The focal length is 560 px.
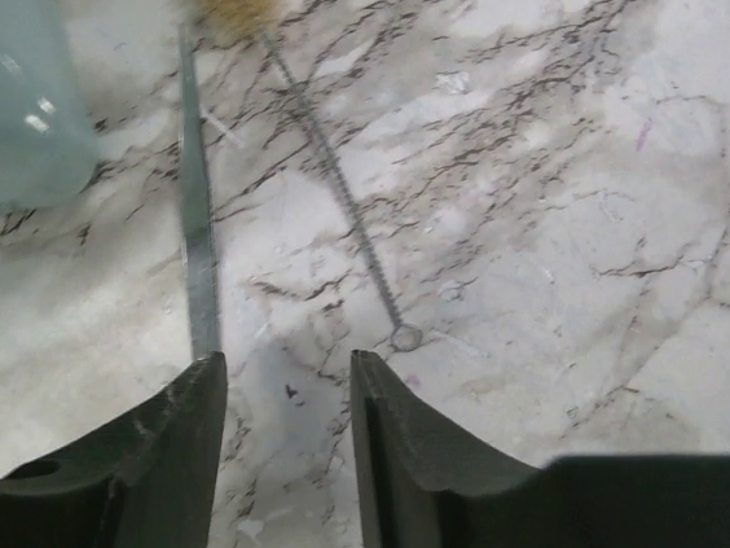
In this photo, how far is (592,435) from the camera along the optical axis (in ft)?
0.616

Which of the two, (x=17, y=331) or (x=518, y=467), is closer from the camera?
(x=518, y=467)

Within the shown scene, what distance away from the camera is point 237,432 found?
17.8cm

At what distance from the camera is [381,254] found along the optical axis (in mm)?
185

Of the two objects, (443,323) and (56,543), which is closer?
(56,543)

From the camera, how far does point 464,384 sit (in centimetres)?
18.5

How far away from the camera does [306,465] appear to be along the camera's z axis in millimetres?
180

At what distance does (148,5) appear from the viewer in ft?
0.598

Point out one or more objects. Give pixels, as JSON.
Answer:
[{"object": "wire brush", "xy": [346, 196]}]

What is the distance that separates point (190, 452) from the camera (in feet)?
0.302

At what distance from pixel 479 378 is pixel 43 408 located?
0.470 ft

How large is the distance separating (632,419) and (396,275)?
91 millimetres

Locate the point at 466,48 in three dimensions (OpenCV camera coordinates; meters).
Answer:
(0.033, -0.074, 0.190)

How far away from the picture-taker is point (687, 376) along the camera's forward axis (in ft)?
0.628

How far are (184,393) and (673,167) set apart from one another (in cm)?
17.3

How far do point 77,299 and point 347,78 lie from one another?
0.377 feet

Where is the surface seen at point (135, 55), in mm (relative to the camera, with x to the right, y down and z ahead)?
(-76, -72, 181)
